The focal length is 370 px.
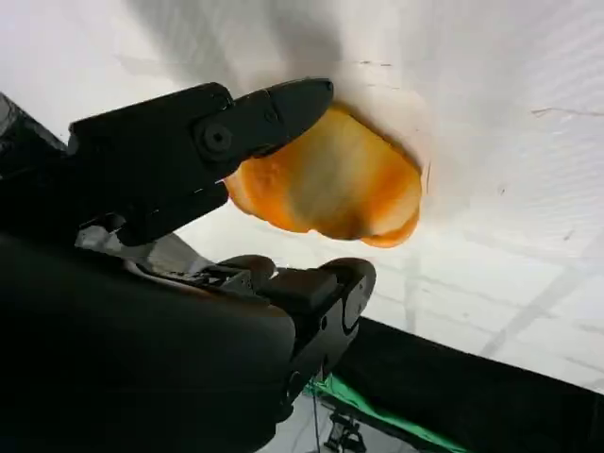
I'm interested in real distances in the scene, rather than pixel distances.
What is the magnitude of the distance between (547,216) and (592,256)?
38 mm

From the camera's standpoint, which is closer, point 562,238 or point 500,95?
point 500,95

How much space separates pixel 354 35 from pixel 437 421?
0.793 metres

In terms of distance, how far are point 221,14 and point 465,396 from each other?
2.635 ft

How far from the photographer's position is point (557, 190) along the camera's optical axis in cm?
15.6

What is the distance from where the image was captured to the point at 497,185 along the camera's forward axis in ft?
0.558

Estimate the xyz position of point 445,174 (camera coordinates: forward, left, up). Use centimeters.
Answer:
(18.0, -7.0, 2.7)

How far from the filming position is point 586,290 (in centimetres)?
21.5

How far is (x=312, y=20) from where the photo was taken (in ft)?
0.447

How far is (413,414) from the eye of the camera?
755 mm

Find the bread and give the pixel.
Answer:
[340, 184]

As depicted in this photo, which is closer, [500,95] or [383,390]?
[500,95]

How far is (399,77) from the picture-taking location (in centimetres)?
14.2

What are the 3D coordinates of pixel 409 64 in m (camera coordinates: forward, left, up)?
(0.135, -0.039, 0.061)

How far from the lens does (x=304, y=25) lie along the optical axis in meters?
0.140

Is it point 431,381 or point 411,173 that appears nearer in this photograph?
point 411,173

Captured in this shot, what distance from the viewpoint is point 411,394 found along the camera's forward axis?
77.1 cm

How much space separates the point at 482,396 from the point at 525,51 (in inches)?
30.40
